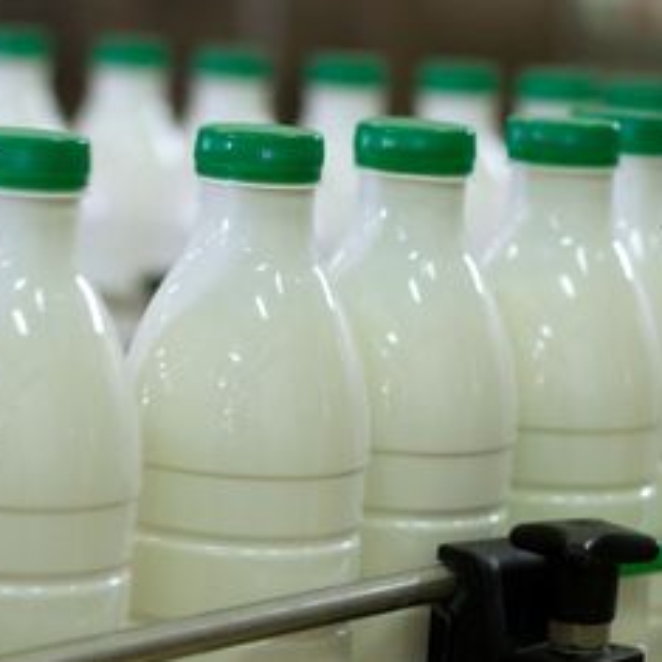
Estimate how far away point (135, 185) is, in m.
2.205
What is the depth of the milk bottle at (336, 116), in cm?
210.4
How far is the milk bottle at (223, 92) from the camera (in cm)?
227.7
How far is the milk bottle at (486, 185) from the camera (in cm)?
213.7
